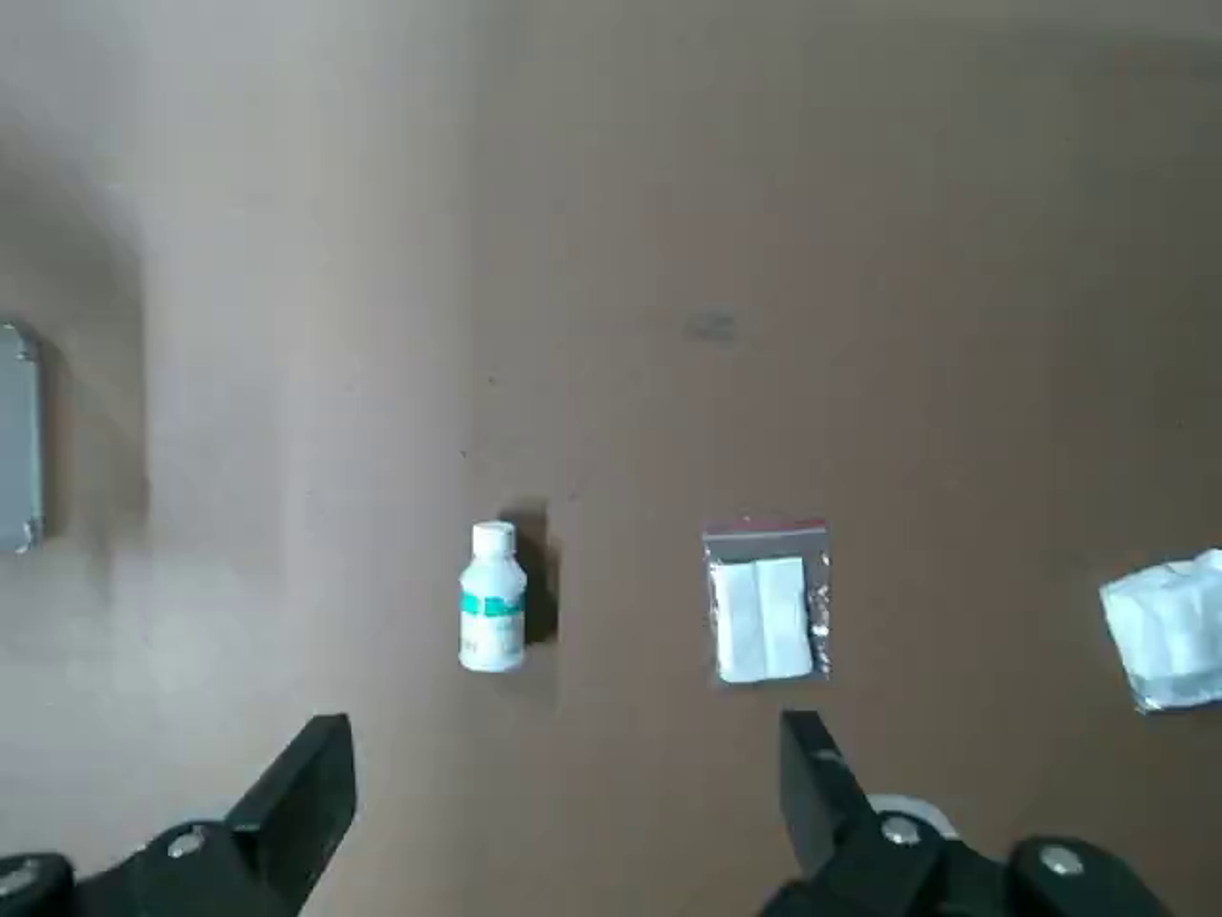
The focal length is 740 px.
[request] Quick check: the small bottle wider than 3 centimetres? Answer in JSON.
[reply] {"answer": true}
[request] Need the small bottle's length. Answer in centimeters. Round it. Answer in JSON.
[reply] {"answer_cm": 10}
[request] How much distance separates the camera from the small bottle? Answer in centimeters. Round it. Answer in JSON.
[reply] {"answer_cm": 51}
